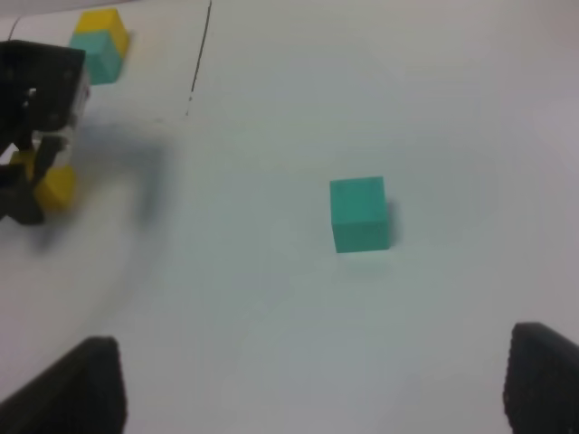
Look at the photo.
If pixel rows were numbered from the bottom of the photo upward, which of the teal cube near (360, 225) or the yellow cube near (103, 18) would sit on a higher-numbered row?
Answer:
the yellow cube
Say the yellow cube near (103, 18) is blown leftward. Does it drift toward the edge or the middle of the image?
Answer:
the edge
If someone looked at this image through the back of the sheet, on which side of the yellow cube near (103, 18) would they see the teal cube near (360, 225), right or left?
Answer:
left
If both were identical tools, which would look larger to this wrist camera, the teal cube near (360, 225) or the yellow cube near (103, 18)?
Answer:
the teal cube
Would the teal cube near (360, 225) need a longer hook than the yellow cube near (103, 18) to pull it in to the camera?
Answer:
no
